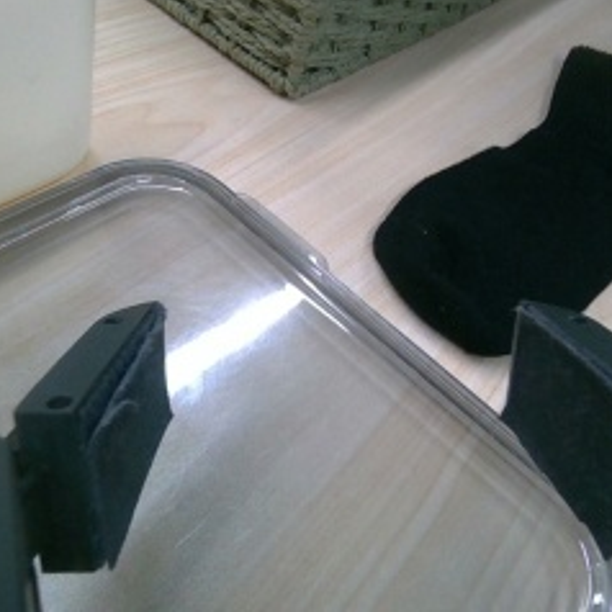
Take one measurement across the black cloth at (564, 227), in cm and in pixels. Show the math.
Actual size ~ 7.9 cm
Opposite edges: (496, 147), (610, 280)
Size in pixels = sqrt((610 - 496)**2 + (280 - 147)**2) = 175 px
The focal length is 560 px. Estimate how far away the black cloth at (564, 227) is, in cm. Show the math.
Depth = focal length * actual size / size in pixels = 560 * 7.9 / 175 = 25.3 cm
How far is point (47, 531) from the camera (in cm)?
6.8
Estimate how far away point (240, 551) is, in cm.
13.6
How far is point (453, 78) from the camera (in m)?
0.299
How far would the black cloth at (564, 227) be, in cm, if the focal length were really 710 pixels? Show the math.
Depth = focal length * actual size / size in pixels = 710 * 7.9 / 175 = 32.1 cm
